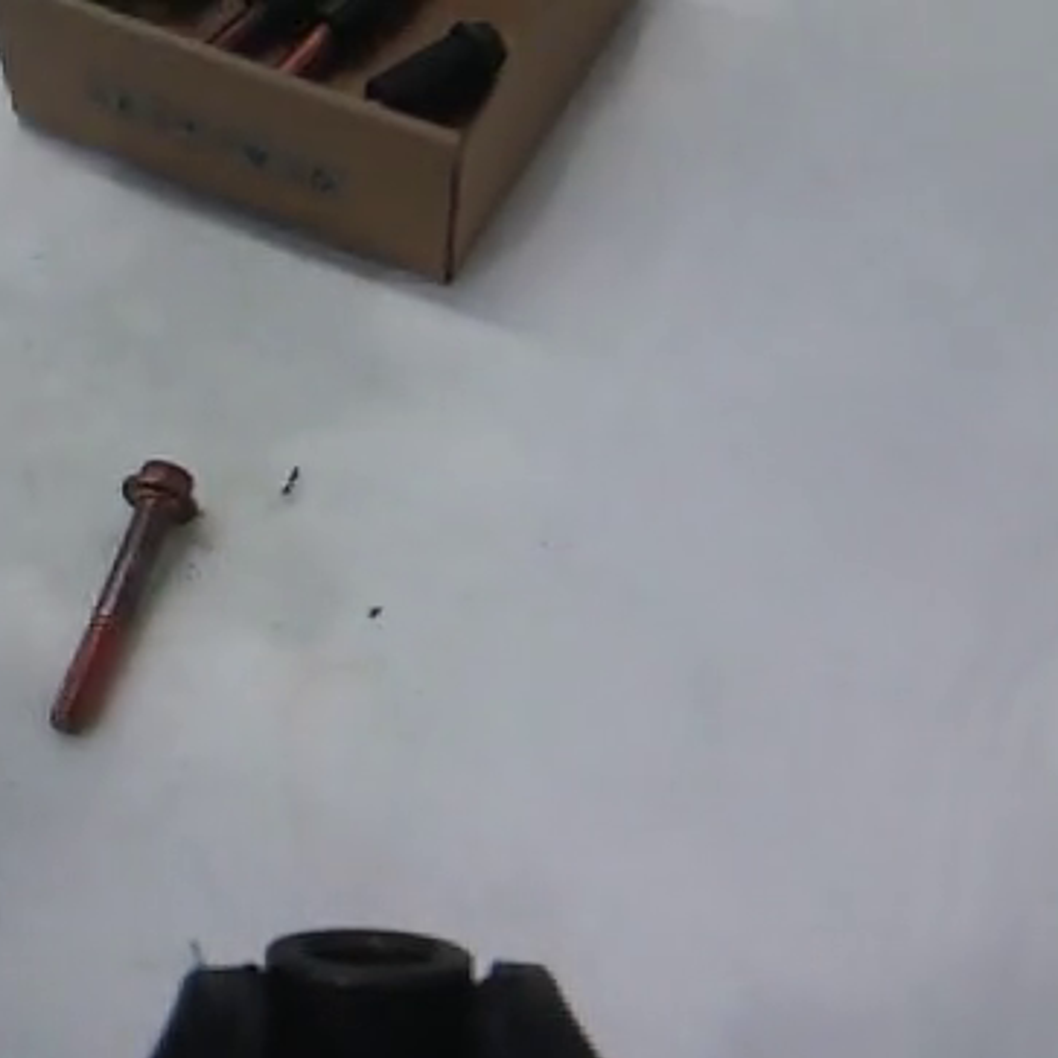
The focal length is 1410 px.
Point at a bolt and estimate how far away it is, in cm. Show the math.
Pixel: (158, 494)
Opposite edges: (86, 730), (171, 464)
Size in pixels = sqrt((171 - 86)**2 + (730 - 464)**2) = 279 px
Physical size ~ 7.3 cm
Depth = focal length * physical size / size in pixels = 1410 * 7.3 / 279 = 36.9 cm
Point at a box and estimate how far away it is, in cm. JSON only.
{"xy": [392, 187], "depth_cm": 39.3}
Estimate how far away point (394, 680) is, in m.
0.352
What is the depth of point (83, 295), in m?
0.410
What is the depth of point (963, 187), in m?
0.433
